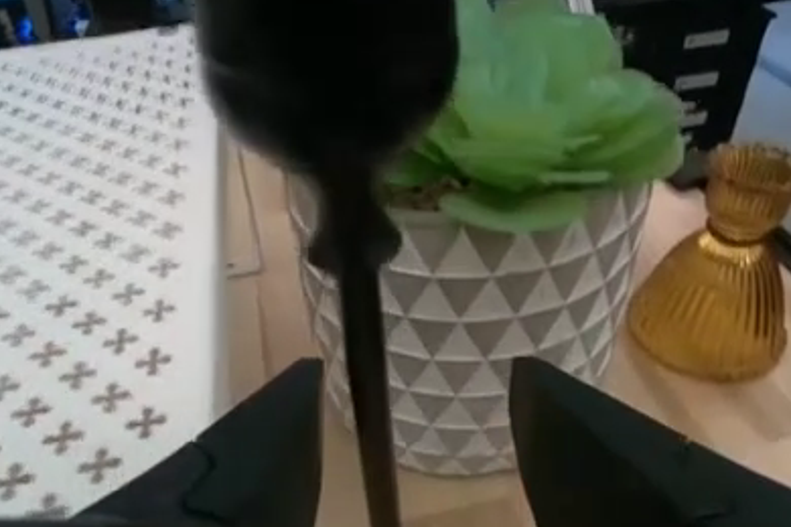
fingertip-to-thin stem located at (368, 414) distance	1.8 centimetres
